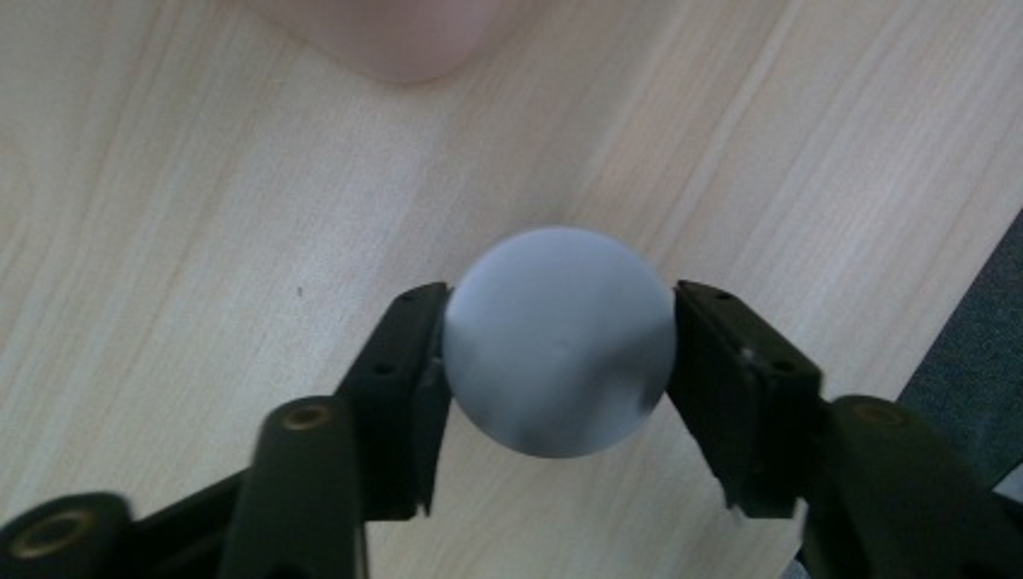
Operator: How broad is the pale round disc? Tell me briefly.
Robot: About 3.9 centimetres, judging by the image.
Operator: Which is further into the scene, the pale round disc or the small bottle? Tell me briefly.
Robot: the small bottle
Operator: How distant is the pale round disc at pixel column 558, row 319 from the small bottle at pixel column 404, row 42? Tell me briefly.
Robot: 9.0 centimetres or so.
